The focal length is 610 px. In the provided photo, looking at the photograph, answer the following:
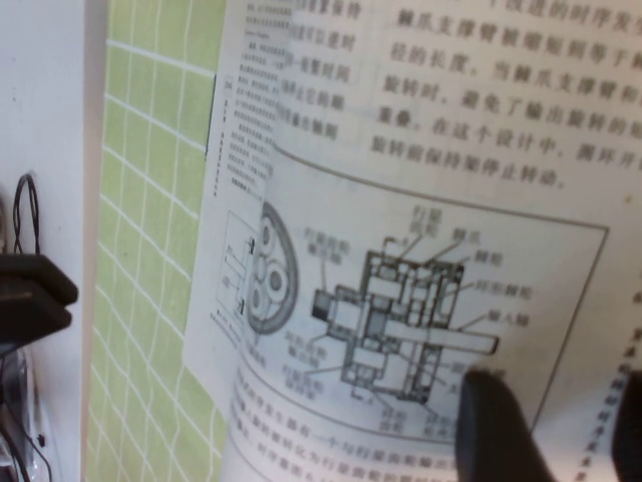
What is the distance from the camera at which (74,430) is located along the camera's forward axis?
2.102 ft

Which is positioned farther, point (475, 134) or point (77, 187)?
point (77, 187)

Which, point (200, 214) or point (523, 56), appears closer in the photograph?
point (523, 56)

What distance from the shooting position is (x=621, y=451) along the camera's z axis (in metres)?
0.12

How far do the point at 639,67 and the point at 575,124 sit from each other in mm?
14

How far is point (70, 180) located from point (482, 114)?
0.55 metres

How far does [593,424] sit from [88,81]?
506 millimetres

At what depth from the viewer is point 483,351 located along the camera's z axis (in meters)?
0.12

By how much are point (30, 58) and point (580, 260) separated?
73.8cm

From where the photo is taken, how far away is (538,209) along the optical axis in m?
0.11

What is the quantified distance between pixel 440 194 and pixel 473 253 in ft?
0.04

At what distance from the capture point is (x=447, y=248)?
0.12 m

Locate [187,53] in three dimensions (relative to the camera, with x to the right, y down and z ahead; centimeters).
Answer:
(-7.5, -11.4, 34.8)

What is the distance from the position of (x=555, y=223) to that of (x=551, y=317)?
0.02 meters

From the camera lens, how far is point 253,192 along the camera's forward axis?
289 mm

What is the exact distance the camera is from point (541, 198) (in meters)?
0.11

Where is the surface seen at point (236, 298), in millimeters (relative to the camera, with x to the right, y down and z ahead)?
(-42, 23, 309)

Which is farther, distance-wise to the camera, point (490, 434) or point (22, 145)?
point (22, 145)

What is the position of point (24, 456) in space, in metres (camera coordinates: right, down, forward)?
(-0.421, 0.289, 0.877)

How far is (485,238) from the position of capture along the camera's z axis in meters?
0.12

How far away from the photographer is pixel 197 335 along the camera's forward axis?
356 mm

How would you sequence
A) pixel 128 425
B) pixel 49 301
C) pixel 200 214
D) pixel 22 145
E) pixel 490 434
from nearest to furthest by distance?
pixel 490 434
pixel 49 301
pixel 200 214
pixel 128 425
pixel 22 145

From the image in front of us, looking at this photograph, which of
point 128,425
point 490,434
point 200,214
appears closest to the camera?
point 490,434
